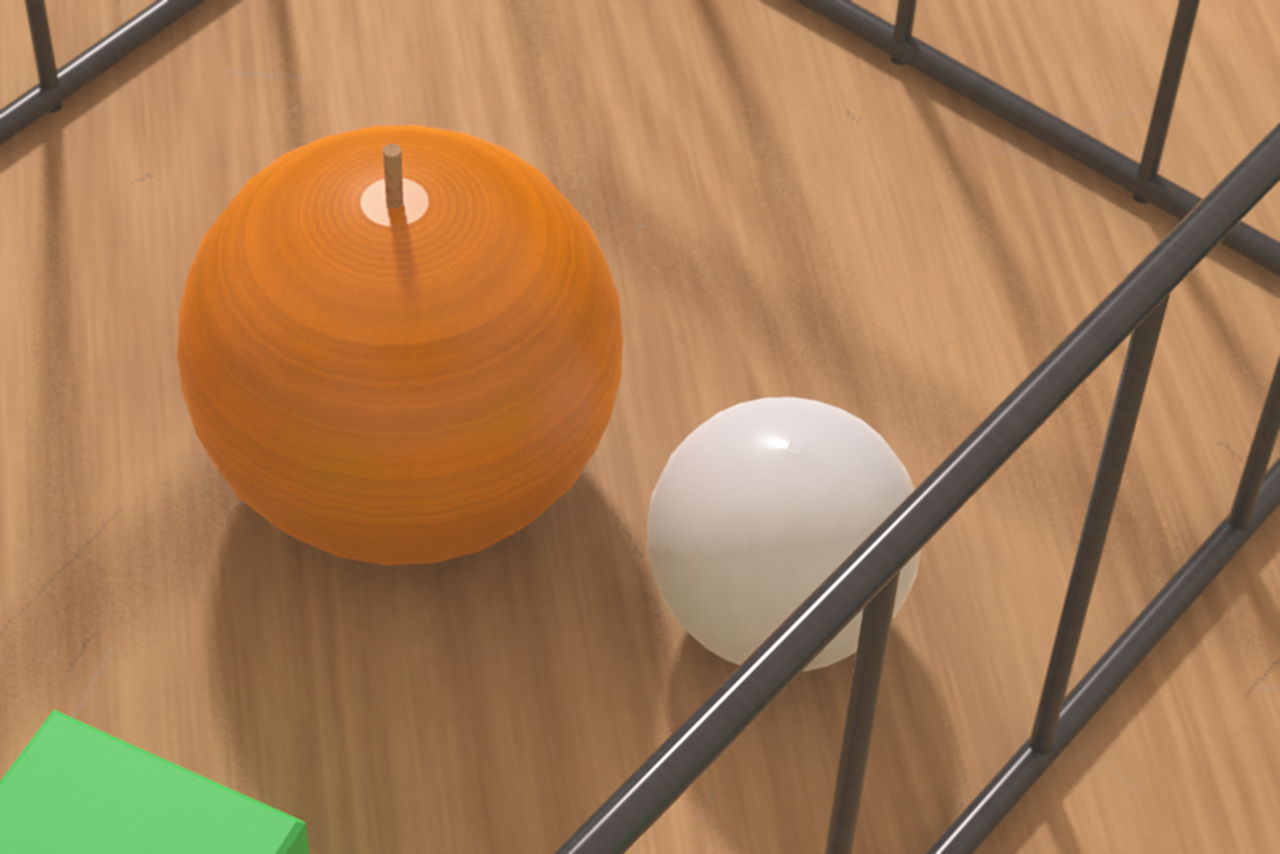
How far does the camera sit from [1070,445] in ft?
1.48

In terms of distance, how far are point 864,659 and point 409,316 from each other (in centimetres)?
10.0

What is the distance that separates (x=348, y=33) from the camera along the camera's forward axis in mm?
506

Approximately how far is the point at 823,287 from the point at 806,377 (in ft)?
0.07

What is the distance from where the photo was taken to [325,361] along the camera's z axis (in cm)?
38.9

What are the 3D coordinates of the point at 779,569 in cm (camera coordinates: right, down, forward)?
(1.9, 2.0, 39.3)

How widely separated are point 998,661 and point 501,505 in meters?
0.08

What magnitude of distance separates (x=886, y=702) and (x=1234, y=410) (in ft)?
0.27

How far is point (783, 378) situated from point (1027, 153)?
0.224 feet

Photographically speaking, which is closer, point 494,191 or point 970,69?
point 494,191

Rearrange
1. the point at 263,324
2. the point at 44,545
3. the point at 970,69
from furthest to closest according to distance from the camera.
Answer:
the point at 970,69
the point at 44,545
the point at 263,324

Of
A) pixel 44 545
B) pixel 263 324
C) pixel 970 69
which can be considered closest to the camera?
pixel 263 324

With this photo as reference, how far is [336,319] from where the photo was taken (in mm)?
389

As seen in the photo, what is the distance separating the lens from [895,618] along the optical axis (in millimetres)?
429

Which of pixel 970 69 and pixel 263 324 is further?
pixel 970 69

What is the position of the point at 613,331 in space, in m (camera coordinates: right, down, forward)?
(-0.004, -0.014, 0.412)

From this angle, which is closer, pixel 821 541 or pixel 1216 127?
pixel 821 541

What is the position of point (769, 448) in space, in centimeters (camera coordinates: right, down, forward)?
(1.8, 0.3, 39.8)

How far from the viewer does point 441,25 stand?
508 millimetres

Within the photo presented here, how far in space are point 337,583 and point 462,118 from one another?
0.10 m

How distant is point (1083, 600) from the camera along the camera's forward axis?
378 mm

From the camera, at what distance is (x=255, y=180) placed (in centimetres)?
41.2

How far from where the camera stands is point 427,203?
0.40 m
